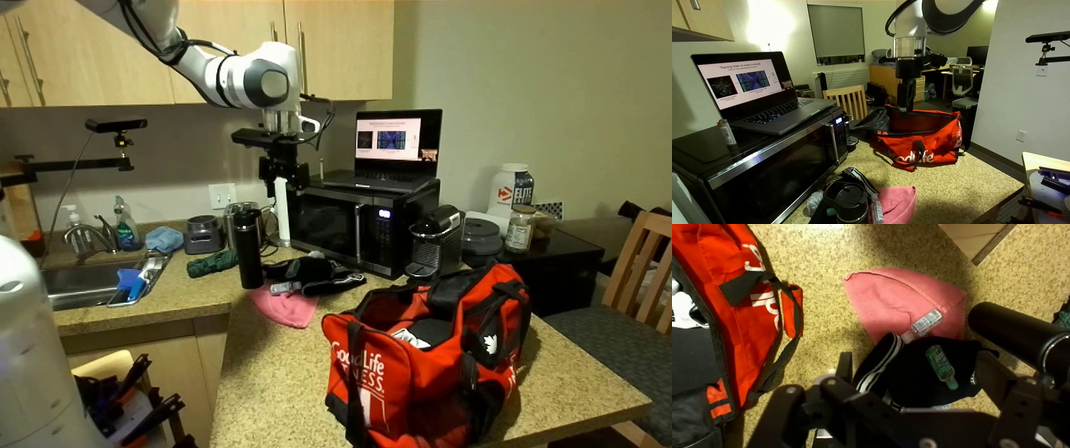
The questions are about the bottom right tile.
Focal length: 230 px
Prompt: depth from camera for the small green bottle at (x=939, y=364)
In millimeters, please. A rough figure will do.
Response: 497 mm

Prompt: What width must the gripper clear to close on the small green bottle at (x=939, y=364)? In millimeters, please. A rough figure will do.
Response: 39 mm

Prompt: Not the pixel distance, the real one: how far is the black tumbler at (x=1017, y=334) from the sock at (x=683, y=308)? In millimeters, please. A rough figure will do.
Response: 589 mm

